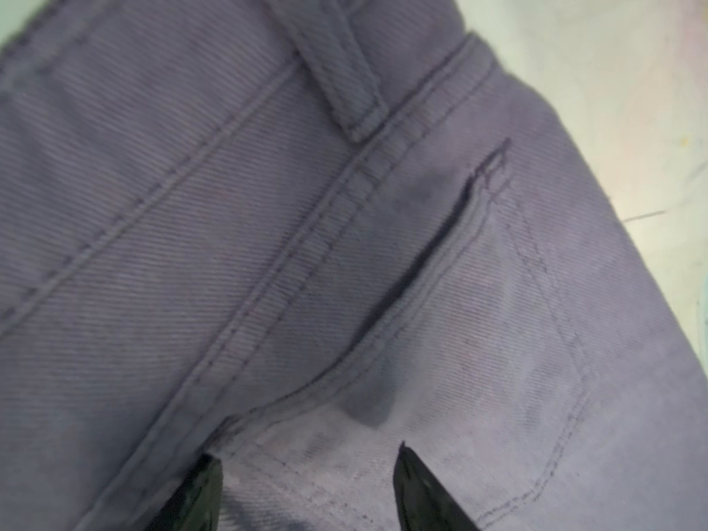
[INFO] TCP centering move for the cloth at (192,268): Left: 1.3 in, up: 2.1 in
[INFO] depth at the cloth at (192,268): 3.1 in
